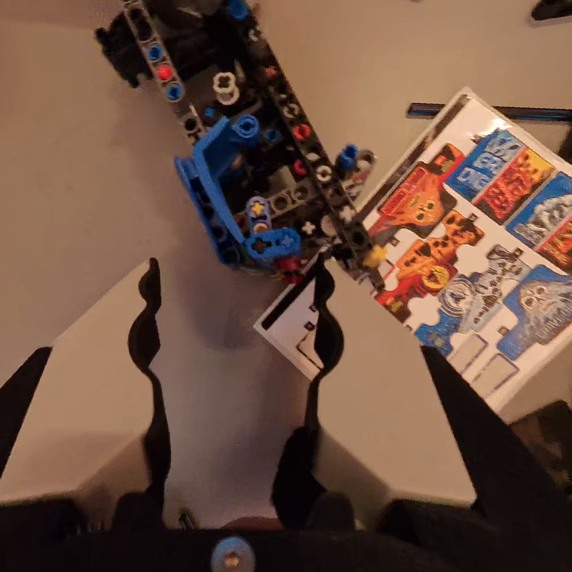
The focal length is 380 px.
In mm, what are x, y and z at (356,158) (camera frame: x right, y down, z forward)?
(23, -45, 141)

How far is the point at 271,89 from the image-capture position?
0.440ft

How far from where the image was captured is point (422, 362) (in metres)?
0.09

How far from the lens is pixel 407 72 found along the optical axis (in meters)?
0.19

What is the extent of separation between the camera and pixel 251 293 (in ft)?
0.60

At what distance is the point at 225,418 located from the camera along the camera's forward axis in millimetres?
181

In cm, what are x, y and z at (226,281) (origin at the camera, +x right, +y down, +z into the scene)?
(-3.1, -0.2, 18.4)

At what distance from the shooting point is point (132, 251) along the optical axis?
0.18m

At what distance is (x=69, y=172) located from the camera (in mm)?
184

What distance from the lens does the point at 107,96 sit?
18.6 centimetres

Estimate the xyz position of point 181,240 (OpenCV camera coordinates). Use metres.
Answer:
(-0.054, -0.023, 0.184)

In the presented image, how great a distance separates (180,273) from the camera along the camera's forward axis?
184 millimetres
